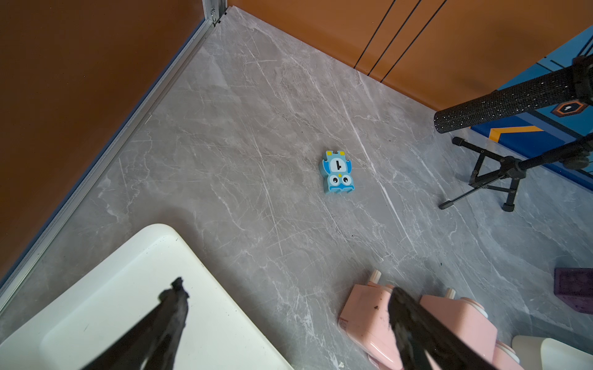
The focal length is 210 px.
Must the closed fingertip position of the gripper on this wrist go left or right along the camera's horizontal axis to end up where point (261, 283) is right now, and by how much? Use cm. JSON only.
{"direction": "left", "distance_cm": 4.1}

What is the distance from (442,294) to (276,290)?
0.280 m

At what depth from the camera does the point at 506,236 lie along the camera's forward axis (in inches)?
16.40

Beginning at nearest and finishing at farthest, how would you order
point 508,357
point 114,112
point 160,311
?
point 160,311 → point 508,357 → point 114,112

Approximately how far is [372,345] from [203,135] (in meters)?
0.353

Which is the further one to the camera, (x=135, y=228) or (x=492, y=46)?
(x=492, y=46)

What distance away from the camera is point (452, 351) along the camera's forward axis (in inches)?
2.52

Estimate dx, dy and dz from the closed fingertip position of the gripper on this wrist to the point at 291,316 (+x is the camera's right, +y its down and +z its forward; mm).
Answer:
(1, 124, 191)

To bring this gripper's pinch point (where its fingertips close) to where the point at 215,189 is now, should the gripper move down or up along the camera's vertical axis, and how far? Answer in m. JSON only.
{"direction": "up", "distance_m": 0.040}

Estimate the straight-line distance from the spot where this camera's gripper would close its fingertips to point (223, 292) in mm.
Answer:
186

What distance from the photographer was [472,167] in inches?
17.91

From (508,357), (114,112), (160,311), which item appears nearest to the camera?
(160,311)

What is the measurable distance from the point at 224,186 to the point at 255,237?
8.8cm

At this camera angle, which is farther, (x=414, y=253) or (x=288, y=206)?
(x=414, y=253)

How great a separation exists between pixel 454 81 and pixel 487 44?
7.6 cm

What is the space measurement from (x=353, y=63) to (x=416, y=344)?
526 mm

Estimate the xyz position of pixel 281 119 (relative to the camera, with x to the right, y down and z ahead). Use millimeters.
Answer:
(-18, -109, 385)

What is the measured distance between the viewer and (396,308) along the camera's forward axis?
0.299 ft

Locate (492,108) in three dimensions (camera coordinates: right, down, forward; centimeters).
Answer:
(30.8, -10.5, 31.6)

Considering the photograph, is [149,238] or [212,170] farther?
[212,170]

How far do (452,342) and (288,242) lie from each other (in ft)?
0.852

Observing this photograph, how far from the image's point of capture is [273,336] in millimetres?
275

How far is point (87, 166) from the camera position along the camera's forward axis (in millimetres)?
324

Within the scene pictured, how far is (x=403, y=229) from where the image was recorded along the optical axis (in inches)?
14.51

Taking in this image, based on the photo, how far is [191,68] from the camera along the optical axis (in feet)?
1.233

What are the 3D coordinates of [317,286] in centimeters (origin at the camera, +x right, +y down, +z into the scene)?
(4.0, 14.5, 30.6)

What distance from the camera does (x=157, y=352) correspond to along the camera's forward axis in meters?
0.077
